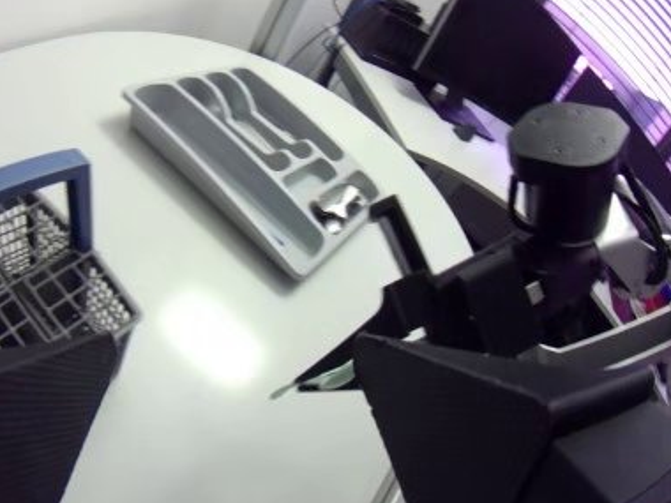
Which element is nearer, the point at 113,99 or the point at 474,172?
the point at 113,99

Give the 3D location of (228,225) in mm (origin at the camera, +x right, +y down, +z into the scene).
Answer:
(-134, -34, 491)

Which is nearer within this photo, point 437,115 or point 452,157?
point 452,157

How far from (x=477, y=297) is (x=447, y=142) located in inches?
42.36

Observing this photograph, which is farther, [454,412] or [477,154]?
[477,154]

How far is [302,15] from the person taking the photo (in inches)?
53.18

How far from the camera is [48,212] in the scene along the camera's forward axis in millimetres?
242

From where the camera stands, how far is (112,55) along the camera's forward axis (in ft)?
1.948

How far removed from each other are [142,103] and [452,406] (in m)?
0.531

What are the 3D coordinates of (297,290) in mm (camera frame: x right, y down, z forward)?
(-46, 48, 489)

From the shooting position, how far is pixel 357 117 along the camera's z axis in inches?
35.76

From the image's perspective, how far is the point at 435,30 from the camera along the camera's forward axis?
1037 millimetres

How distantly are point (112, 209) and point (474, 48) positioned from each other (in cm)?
115.1

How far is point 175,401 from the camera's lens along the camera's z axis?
0.327 metres

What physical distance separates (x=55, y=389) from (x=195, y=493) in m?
0.293

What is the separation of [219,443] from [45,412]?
307 millimetres

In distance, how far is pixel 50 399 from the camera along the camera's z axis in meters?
0.061

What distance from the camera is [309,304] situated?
0.486m

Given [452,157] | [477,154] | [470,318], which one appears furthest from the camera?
[477,154]

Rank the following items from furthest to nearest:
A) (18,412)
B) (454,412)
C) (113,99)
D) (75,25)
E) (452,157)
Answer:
(452,157) > (75,25) > (113,99) > (454,412) > (18,412)

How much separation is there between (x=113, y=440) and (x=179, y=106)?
46.5cm

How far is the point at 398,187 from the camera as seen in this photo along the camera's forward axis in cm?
78.4

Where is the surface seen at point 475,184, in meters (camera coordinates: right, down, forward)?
(0.406, -0.182, 1.081)
